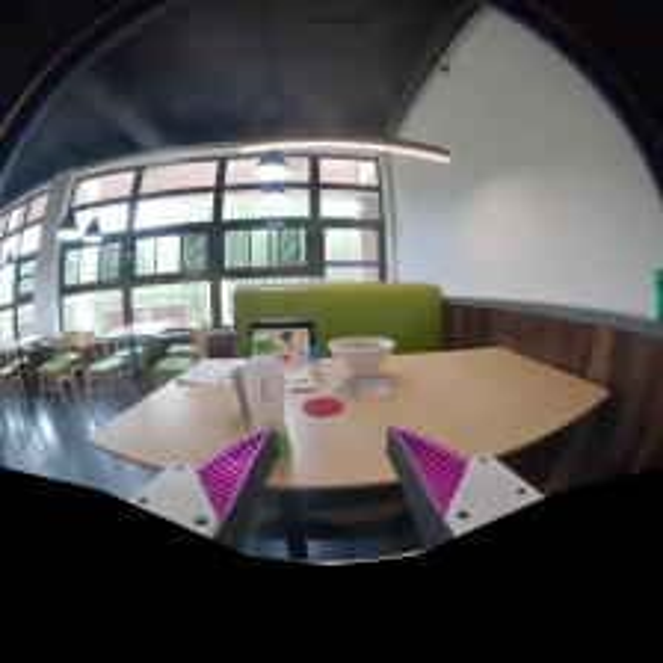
Which is more close to camera, the spot at (386, 182) or the red round coaster at pixel (324, 406)? Tell me briefly.
Going with the red round coaster at pixel (324, 406).
Which of the small white carton-like container at pixel (261, 392) and the white bowl-like vessel at pixel (362, 359) is at the greater distance from the camera? Tell me briefly.
The white bowl-like vessel, I'd say.
How far away does the light wooden table at pixel (415, 409) sit from the point where this was shot? Tell me briefly.
That's 51 cm.
how about the green upholstered bench at pixel (341, 309), is it farther than 70 cm from the camera
(yes/no)
yes
Let me check the distance from the spot at (179, 335) to the red round coaster at pixel (324, 406). Tell me briefly.
Around 288 cm.
What distance separates the green upholstered bench at pixel (341, 309) from the small white carton-like container at pixel (261, 392)? Tell me briefly.
~120 cm
Can you estimate how far the light wooden table at pixel (415, 409) is from the white bowl-like vessel at pixel (362, 359)? Tell me briefly.
I get 22 cm.
